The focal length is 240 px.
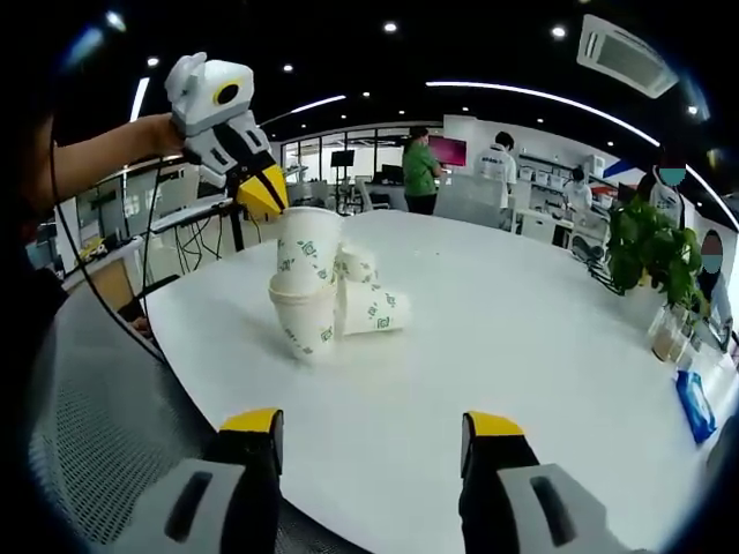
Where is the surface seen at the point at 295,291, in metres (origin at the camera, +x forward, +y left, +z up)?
(0.224, 0.071, 0.004)

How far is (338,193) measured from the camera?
4403 mm

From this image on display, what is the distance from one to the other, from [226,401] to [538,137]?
5.332m

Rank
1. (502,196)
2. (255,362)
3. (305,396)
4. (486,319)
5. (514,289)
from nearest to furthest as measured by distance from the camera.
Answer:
(305,396)
(255,362)
(486,319)
(514,289)
(502,196)

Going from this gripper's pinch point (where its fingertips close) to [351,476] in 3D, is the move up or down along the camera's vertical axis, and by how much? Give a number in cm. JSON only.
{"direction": "down", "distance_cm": 8.3}

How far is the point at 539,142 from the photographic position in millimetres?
3048

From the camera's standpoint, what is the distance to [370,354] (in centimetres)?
27.9

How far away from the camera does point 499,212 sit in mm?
1355

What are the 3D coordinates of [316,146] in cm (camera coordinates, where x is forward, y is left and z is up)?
(452.7, 114.9, 328.0)

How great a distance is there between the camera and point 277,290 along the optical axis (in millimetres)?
228

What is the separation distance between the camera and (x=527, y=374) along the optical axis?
24.0 cm

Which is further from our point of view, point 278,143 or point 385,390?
point 278,143

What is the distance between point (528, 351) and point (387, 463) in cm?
24.1

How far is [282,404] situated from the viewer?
20.9cm

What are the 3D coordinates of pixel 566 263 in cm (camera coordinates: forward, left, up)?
(66.0, -70.5, 11.5)

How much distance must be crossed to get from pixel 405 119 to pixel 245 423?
552.8 cm

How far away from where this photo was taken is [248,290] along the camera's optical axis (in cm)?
42.3

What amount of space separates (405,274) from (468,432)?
416mm

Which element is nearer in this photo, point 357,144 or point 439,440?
point 439,440

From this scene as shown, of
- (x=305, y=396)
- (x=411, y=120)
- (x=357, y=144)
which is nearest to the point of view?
(x=305, y=396)

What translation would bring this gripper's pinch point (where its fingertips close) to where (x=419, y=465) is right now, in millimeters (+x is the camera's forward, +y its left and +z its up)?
(30, -29, -80)

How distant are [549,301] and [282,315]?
19.07 inches

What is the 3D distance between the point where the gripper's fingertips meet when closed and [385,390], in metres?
0.112

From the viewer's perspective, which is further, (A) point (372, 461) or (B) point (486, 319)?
(B) point (486, 319)

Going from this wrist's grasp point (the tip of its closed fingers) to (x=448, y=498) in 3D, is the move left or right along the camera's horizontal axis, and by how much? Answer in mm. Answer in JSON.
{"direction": "right", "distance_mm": 48}

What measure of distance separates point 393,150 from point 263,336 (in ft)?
16.942

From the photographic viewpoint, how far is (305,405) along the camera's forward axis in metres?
0.211
